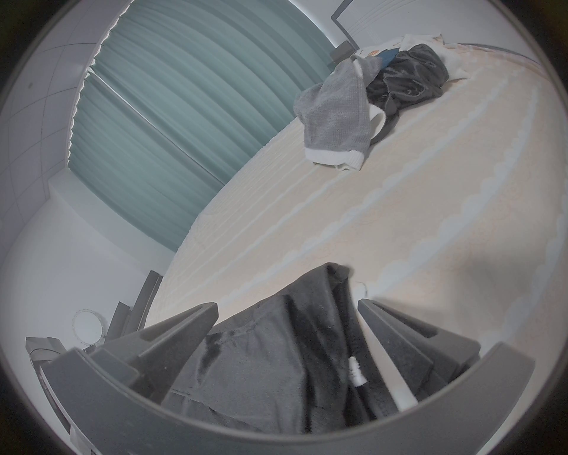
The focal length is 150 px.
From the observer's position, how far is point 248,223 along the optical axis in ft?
1.119

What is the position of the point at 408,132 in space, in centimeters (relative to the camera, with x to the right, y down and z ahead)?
(17.3, -13.1, 15.3)

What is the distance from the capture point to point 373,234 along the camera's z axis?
0.124 meters

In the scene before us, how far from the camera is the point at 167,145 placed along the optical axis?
4.068ft

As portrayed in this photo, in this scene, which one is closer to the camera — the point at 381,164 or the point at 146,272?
the point at 381,164

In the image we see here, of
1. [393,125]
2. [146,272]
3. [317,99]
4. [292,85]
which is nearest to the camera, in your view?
[393,125]

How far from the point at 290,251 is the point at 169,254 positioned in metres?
2.763

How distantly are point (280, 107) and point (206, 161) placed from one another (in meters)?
0.901

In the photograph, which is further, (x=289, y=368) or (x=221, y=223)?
(x=221, y=223)

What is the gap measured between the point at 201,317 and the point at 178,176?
1920 millimetres

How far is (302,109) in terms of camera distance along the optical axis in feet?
0.777

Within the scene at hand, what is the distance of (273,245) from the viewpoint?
221 millimetres

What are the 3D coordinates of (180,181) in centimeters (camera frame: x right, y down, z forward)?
(-118.4, -53.6, 151.3)

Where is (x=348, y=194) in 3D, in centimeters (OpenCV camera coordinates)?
(7.8, -4.0, 17.4)

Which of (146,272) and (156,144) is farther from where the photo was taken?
(146,272)

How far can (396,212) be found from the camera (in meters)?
0.118

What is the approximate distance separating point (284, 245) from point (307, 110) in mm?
230

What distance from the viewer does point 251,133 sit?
50.67 inches

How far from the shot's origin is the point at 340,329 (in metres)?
0.088

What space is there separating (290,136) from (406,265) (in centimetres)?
68.5

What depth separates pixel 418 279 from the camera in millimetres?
80

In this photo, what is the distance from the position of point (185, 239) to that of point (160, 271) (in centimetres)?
140.1

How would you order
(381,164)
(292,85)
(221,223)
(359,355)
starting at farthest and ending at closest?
(292,85)
(221,223)
(381,164)
(359,355)
